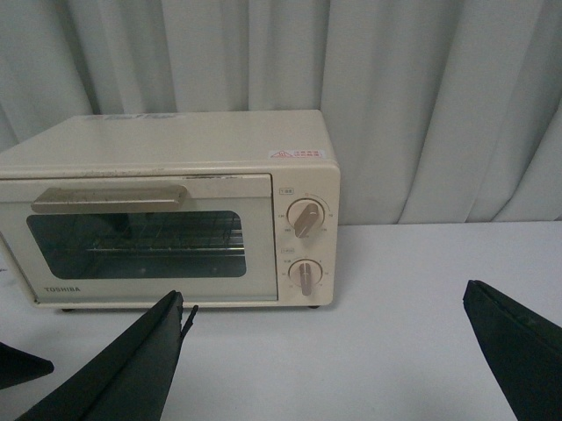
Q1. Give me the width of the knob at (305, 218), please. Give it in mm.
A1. roughly 35 millimetres

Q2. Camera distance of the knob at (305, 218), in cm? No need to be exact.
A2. About 34 centimetres from the camera.

